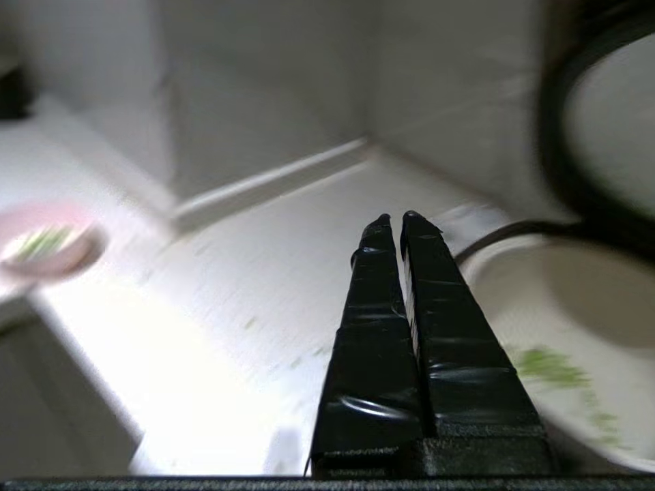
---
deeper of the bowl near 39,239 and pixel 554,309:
the bowl near 39,239
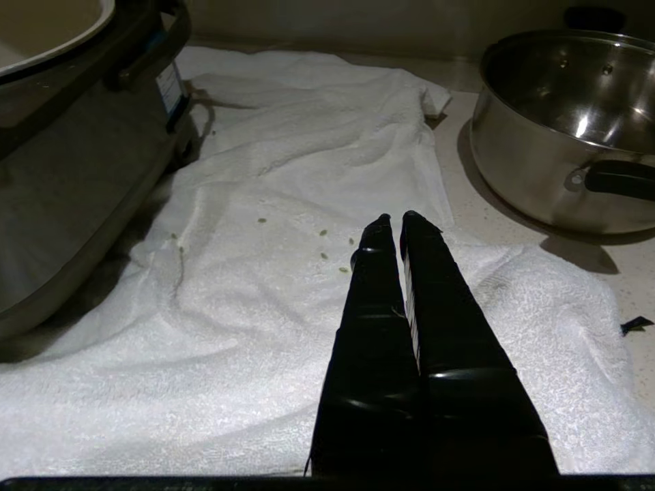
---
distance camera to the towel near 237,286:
37.2 centimetres
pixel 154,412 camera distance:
30.5 centimetres
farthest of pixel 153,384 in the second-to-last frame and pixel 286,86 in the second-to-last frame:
pixel 286,86 in the second-to-last frame
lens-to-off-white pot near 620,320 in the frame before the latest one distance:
41.0 centimetres
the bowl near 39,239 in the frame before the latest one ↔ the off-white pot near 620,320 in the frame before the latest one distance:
68.5 centimetres
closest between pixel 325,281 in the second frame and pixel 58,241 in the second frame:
pixel 58,241 in the second frame
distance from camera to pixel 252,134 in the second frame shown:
50.9 centimetres
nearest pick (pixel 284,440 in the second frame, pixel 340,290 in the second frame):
pixel 284,440 in the second frame
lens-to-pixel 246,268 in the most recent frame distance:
38.6 centimetres
